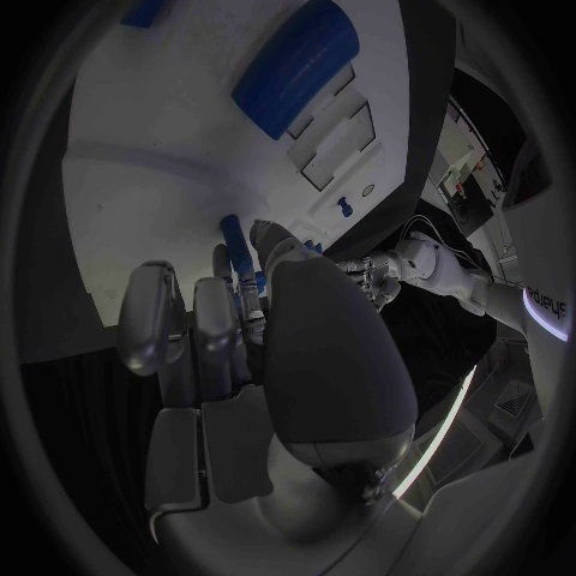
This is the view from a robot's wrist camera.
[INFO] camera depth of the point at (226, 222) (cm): 12.3
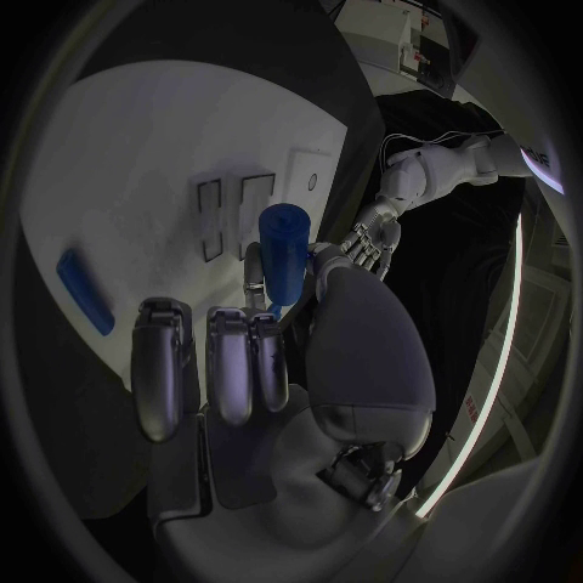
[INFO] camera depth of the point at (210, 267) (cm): 14.6
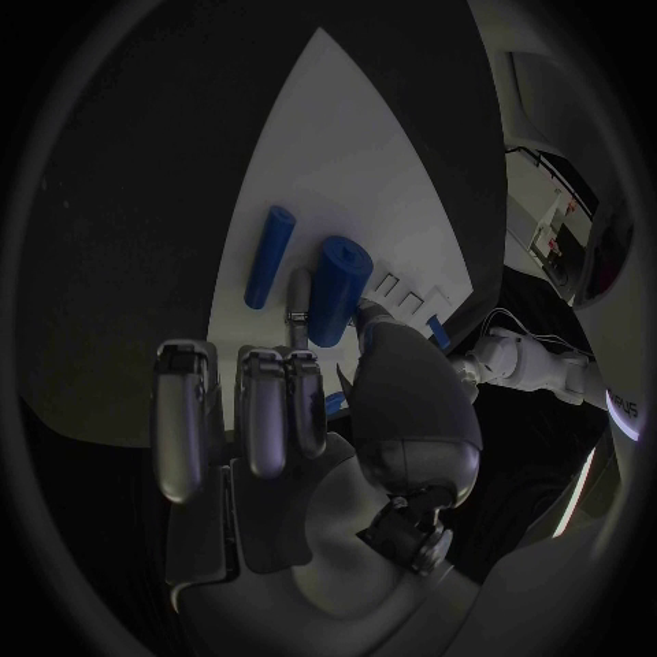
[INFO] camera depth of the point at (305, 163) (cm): 8.8
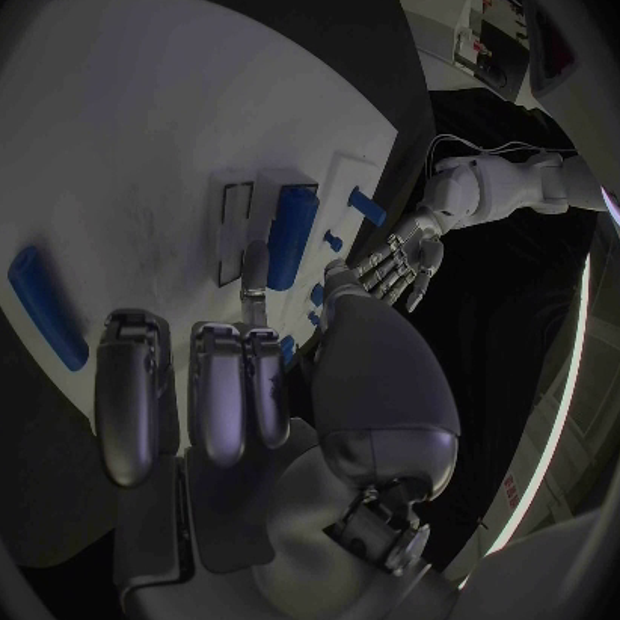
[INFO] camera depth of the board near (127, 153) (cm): 5.6
